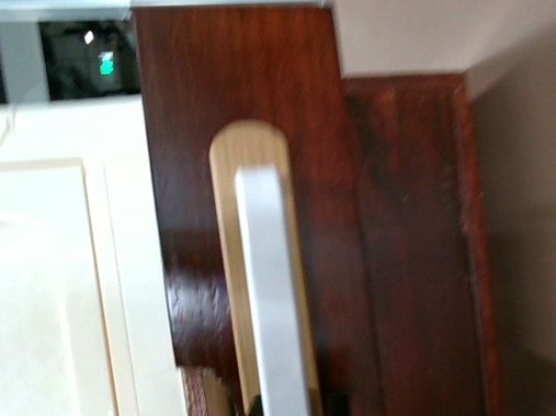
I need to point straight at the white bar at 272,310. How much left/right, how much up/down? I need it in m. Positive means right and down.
(-0.006, -0.041)
